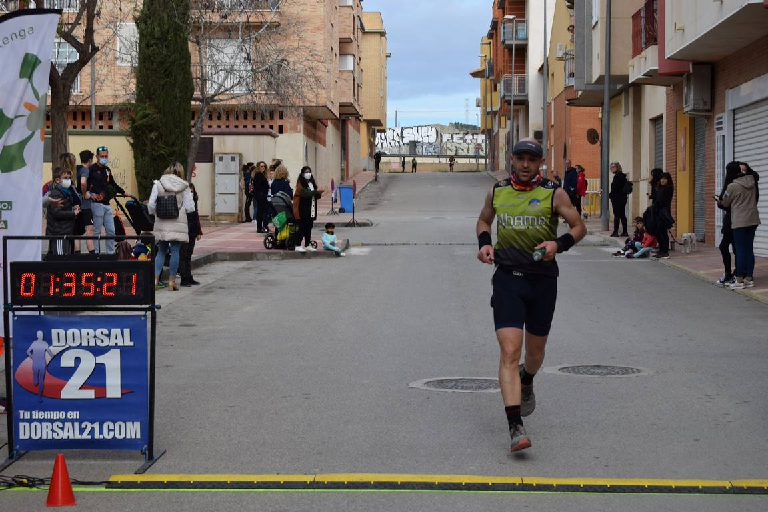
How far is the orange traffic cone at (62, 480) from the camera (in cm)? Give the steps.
Edges: (61, 453), (60, 506)
Actual size ≈ 26.0 cm
Size in the image = sqrt((61 - 60)^2 + (506 - 453)^2) = 53 px
Focal length ≈ 1090 px
Depth = focal length * actual size / size in the image = 1090 * 26.0 / 53 = 534.7 cm
